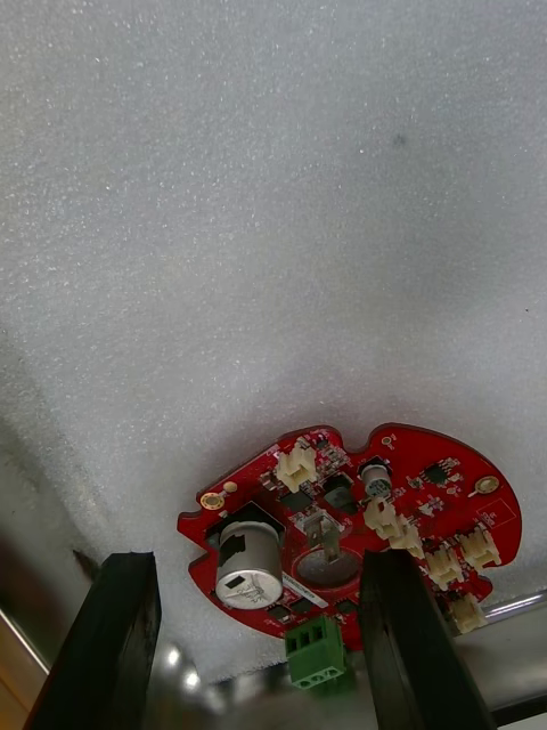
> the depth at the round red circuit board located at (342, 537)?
Approximately 4.7in
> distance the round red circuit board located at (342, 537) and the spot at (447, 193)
Approximately 3.6in
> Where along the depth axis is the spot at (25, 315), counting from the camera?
Approximately 3.9in
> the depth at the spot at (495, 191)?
Approximately 4.0in
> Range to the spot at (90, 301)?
Approximately 3.9in
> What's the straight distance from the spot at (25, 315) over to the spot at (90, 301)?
Approximately 0.6in
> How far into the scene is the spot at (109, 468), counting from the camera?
Approximately 4.5in
